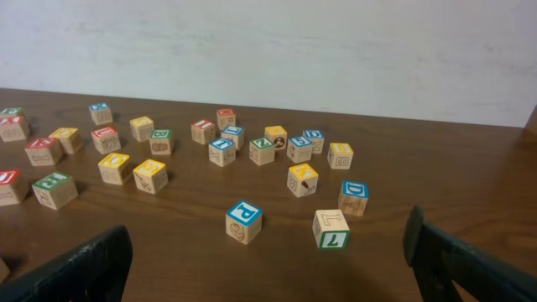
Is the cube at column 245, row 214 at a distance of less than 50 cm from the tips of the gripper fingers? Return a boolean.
true
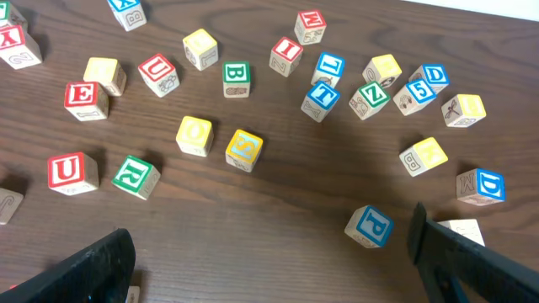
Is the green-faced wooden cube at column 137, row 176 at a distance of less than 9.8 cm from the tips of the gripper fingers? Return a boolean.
false
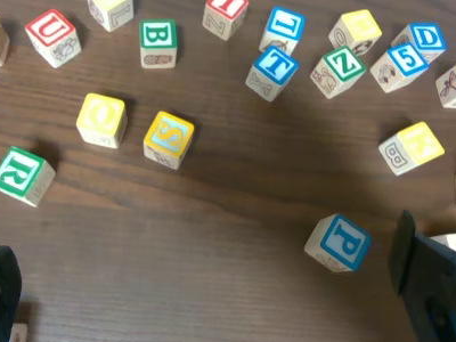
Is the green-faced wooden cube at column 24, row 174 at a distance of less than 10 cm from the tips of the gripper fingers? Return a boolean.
false
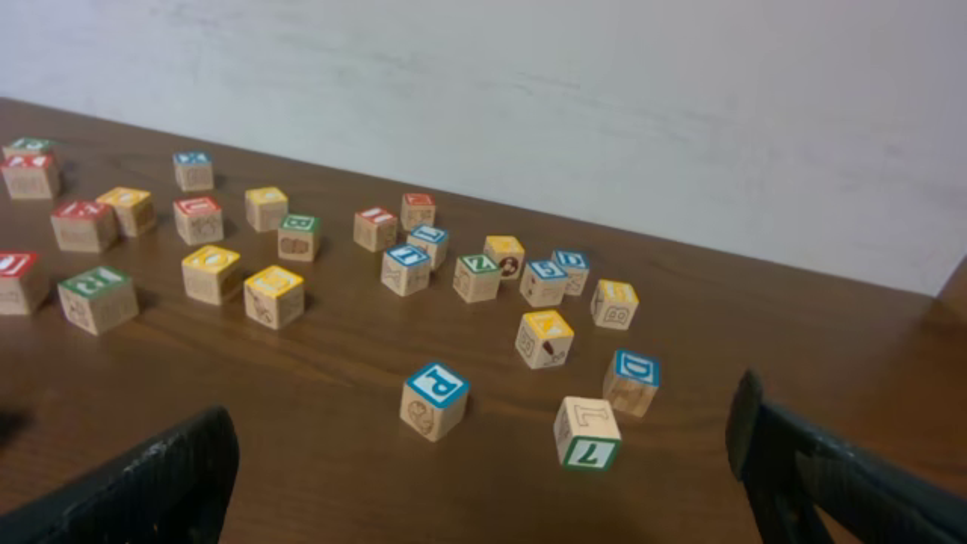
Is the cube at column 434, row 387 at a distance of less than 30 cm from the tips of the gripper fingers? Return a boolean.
true
